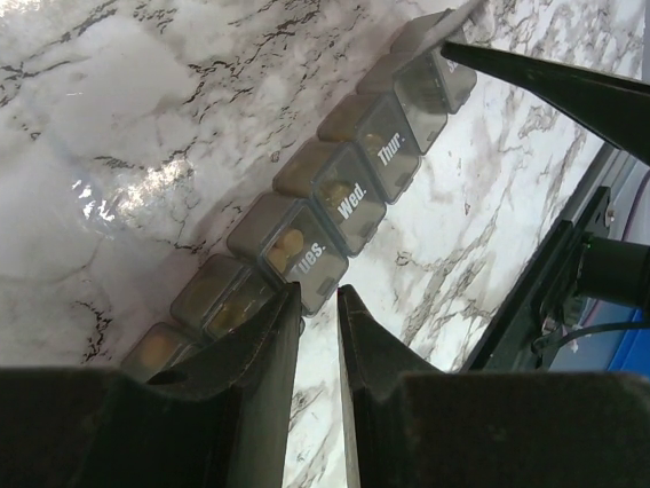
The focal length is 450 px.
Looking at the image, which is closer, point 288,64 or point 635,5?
point 288,64

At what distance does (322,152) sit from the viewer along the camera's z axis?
0.17m

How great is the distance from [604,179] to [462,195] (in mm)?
316

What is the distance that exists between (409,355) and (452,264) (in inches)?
7.92

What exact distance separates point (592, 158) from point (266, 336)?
460 mm

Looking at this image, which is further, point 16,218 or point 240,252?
point 240,252

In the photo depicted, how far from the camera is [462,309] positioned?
0.30m

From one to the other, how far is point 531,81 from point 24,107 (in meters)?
0.13

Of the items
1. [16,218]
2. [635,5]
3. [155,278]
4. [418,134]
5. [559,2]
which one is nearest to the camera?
[16,218]

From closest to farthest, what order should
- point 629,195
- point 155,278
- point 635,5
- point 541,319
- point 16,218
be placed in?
point 16,218
point 155,278
point 541,319
point 635,5
point 629,195

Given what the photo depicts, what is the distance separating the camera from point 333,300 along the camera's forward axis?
0.20 metres

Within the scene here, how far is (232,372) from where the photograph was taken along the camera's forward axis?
0.261 feet

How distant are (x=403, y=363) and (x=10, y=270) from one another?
0.329ft

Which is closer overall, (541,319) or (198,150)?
(198,150)

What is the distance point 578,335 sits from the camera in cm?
40.8

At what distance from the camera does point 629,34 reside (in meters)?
0.46

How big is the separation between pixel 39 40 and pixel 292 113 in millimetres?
82

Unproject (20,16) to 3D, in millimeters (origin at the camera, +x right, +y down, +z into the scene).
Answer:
(-72, -53, 105)

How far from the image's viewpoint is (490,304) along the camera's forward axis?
33.2 cm

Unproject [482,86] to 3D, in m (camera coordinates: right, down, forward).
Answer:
(0.094, -0.094, 0.262)

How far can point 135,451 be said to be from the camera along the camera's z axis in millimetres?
42

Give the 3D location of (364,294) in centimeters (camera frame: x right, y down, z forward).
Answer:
(1.9, 2.5, 22.0)

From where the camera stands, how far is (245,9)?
0.477 ft
